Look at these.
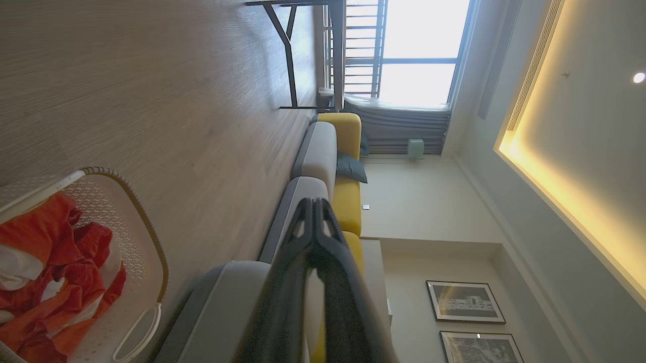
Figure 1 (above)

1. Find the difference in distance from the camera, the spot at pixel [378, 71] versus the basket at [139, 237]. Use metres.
3.10 m.
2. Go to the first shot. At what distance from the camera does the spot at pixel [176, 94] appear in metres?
0.72 m.
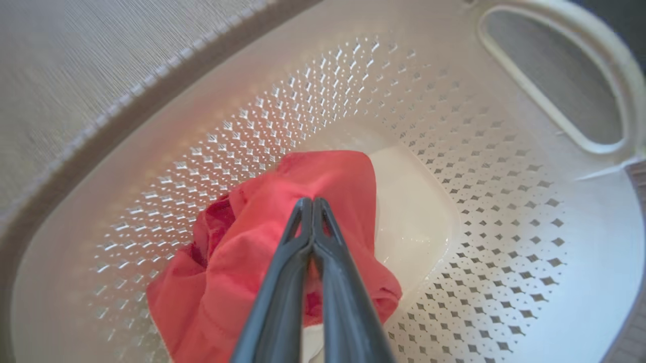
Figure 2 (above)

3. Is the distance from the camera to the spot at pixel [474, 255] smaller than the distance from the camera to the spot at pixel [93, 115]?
Yes.
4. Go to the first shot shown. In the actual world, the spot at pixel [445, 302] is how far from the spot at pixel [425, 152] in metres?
2.27 m.
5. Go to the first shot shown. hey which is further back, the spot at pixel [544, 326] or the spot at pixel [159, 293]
The spot at pixel [544, 326].
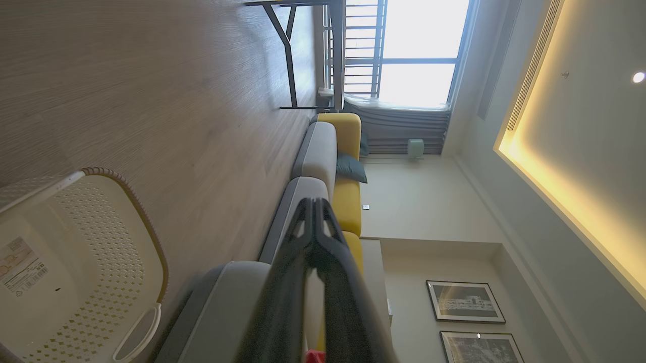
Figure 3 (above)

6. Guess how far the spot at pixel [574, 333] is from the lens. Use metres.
1.74 m.
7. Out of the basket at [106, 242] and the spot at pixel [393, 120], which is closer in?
The basket at [106, 242].
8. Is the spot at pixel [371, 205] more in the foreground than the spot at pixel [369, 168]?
Yes.
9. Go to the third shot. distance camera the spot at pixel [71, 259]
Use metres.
0.42 m.
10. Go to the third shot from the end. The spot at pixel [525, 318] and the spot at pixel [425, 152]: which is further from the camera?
The spot at pixel [425, 152].
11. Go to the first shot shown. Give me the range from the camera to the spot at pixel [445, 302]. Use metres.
2.30 m.
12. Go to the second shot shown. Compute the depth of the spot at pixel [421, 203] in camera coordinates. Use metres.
0.27 m.
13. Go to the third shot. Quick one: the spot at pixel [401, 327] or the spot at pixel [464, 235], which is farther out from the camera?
The spot at pixel [464, 235].
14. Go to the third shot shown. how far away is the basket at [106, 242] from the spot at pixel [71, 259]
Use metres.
0.06 m.
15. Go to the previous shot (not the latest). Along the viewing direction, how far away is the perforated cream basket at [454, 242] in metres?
0.25 m.
